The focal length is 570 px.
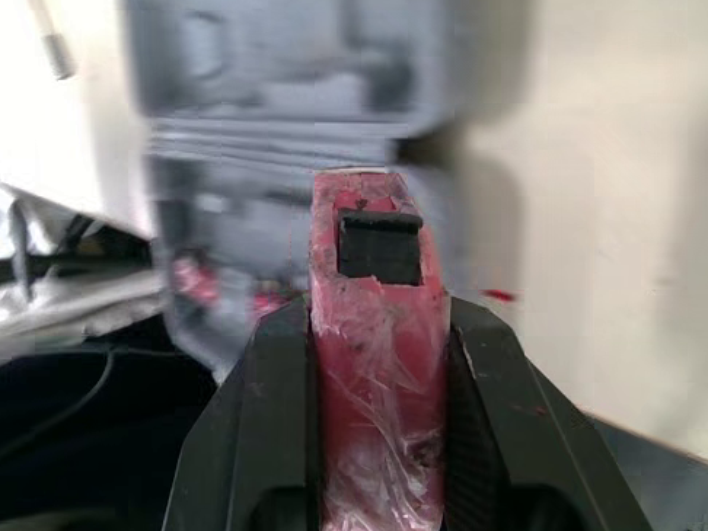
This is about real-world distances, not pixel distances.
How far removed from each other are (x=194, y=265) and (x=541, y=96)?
0.218m

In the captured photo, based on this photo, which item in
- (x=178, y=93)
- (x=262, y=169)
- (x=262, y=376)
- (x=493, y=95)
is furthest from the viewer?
(x=178, y=93)

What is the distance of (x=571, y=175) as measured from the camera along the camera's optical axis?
15.0 cm

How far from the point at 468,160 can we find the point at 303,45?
0.078 meters

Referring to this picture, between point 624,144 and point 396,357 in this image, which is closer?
point 396,357

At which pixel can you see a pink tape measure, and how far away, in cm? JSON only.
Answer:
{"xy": [369, 297], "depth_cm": 7.1}

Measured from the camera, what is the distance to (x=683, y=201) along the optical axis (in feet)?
0.438

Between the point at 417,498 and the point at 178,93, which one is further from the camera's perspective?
the point at 178,93

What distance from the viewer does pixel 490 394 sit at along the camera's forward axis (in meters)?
0.066

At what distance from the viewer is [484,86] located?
15.7 cm

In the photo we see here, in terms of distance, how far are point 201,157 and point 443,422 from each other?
0.713 feet

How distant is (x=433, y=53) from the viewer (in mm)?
150

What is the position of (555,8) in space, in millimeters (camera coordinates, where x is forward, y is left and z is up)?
(141, -49, 62)

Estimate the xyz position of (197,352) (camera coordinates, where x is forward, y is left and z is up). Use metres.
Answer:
(0.327, 0.091, -0.051)

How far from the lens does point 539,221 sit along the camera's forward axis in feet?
0.525

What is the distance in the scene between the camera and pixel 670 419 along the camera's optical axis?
15.1cm

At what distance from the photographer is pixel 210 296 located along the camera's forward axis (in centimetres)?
29.9

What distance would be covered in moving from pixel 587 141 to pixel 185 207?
8.81 inches
